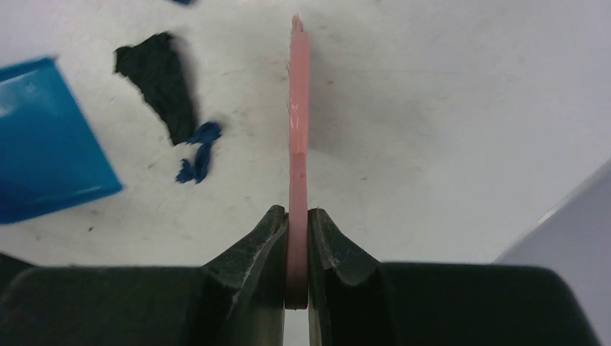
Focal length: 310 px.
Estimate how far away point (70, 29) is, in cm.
24.1
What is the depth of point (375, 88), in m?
0.286
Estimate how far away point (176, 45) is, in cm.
25.4
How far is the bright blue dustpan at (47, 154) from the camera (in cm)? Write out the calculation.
Physical size ~ 13.8 cm
Edges: (22, 63), (62, 208)
Size in pixels = sqrt((62 - 22)**2 + (208 - 63)**2) = 150 px
Depth = focal length * physical size / size in pixels = 310 * 13.8 / 150 = 28.5 cm
